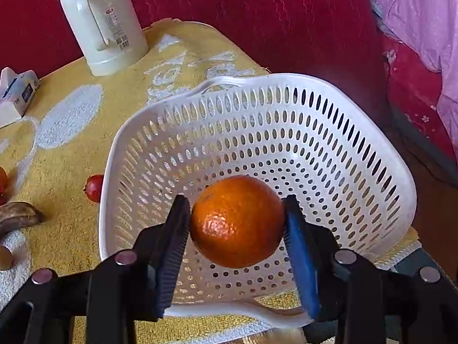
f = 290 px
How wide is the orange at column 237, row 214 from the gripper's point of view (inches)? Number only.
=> 1.4
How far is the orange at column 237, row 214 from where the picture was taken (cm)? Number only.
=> 10.1
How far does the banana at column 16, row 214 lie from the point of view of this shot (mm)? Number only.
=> 232
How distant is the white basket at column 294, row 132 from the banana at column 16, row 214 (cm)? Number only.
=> 29.3
